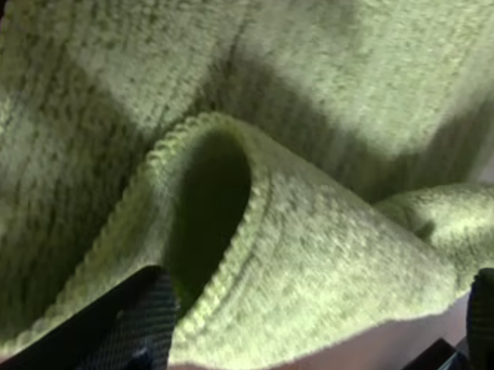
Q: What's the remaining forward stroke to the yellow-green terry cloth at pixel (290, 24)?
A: 6.1 centimetres
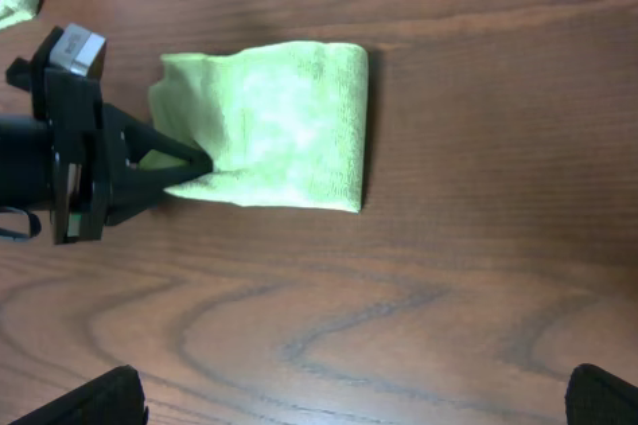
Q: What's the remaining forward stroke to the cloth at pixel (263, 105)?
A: 25.5 centimetres
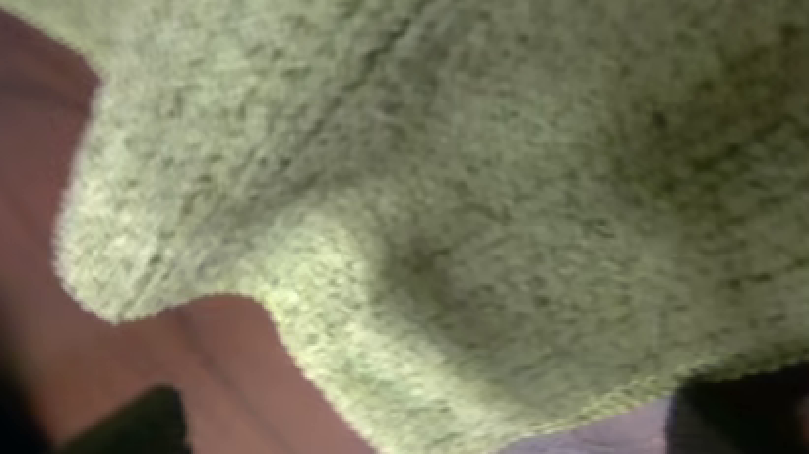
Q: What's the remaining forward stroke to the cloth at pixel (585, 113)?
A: 0.9 centimetres
